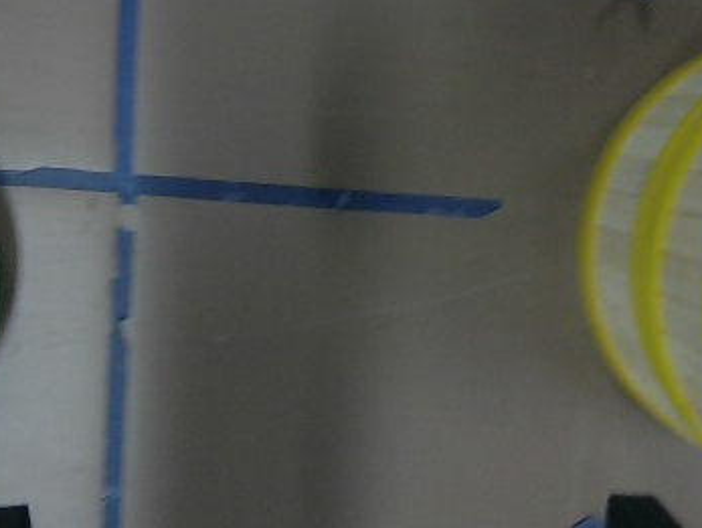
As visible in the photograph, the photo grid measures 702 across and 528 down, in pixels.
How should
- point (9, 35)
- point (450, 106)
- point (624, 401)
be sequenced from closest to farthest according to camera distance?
point (9, 35) → point (450, 106) → point (624, 401)

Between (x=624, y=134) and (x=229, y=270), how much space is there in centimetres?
20.8

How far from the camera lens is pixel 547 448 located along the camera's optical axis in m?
0.514

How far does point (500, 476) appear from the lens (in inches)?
20.19

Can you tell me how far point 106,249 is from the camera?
1.499 feet

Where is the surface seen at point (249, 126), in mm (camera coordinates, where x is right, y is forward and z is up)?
(-50, 458, 68)

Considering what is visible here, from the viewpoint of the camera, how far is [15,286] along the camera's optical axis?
17.81 inches

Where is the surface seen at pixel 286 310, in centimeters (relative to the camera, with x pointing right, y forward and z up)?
(-3.3, 47.8, -2.4)

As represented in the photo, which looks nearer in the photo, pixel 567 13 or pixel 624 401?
pixel 567 13

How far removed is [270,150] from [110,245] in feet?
0.304

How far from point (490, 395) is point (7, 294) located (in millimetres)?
252

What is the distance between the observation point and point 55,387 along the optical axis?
0.467 m

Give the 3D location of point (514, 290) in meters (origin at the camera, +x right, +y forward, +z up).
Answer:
(0.083, 0.495, -0.013)

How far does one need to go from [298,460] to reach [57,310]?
146 millimetres

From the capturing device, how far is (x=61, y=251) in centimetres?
45.3

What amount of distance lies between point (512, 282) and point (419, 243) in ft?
0.172

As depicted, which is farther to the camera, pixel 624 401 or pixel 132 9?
pixel 624 401

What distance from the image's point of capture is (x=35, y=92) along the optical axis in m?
0.437

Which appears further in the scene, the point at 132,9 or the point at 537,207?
the point at 537,207

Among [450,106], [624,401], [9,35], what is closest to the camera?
[9,35]

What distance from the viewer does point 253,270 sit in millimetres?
472

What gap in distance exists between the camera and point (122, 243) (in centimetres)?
45.8

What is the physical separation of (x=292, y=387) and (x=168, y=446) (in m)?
0.070
